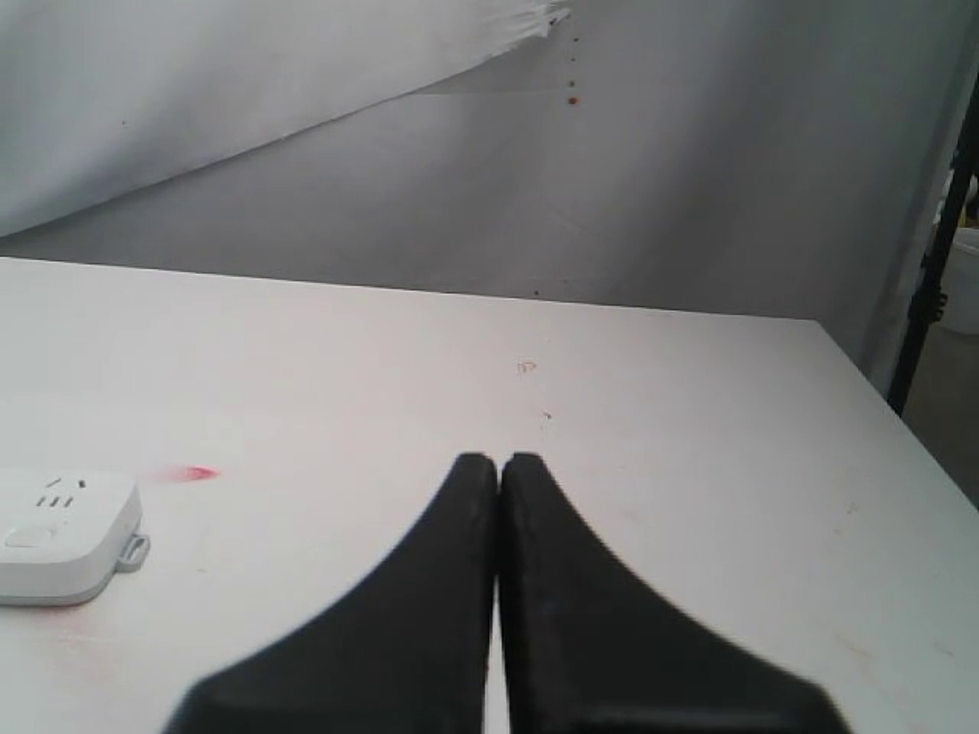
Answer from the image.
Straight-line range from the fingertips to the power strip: 309mm.
